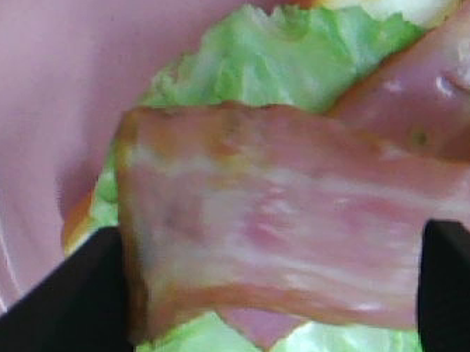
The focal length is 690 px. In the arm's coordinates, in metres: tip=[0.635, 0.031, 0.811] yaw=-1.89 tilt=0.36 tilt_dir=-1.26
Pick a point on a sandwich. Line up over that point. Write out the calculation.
Sandwich: at (279, 167)
Spot straight below the gripper: (274, 272)
Offset right in the picture: about 0.002 m
Offset up in the picture: about 0.019 m
Picture right, in the arm's axes = (cos(yaw), sin(yaw)) = (cos(-1.89), sin(-1.89)) = (-0.314, -0.949)
Picture up, in the arm's axes = (-sin(yaw), cos(yaw)) = (0.949, -0.314)
Move = offset right * picture right + offset up * picture up = 0.002 * (-0.314, -0.949) + 0.019 * (0.949, -0.314) = (0.017, -0.008) m
Target = tip + move = (0.635, 0.031) + (0.017, -0.008) = (0.652, 0.023) m
Length of the move = sqrt(0.017^2 + (-0.008)^2) = 0.019 m
Already lined up (within 0.02 m)? 0.019 < 0.02, so yes
